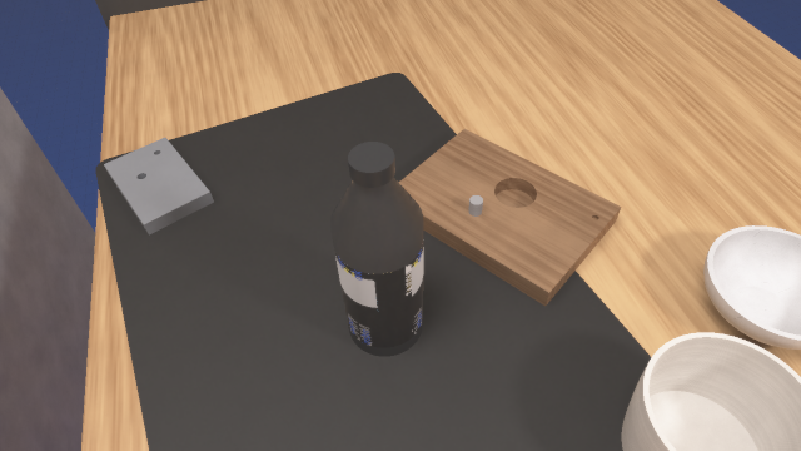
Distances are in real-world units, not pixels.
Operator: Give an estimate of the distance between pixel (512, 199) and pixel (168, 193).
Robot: 36.6 centimeters
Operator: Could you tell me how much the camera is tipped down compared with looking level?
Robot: 48°
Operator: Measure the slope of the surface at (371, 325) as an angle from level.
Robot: 90°
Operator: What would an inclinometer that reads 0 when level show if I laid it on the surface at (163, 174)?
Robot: 0°
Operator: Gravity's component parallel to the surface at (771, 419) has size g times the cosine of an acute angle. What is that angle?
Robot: 5°
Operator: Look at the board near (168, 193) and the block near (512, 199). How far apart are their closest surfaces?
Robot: 18.8 centimeters
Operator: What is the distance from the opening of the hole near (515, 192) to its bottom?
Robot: 1.7 centimeters
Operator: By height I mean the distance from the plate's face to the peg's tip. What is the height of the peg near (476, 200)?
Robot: 1.7 centimeters
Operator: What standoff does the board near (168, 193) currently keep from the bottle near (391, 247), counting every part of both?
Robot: 21.2 centimeters
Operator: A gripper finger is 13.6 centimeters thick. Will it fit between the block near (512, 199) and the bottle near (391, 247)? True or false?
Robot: false
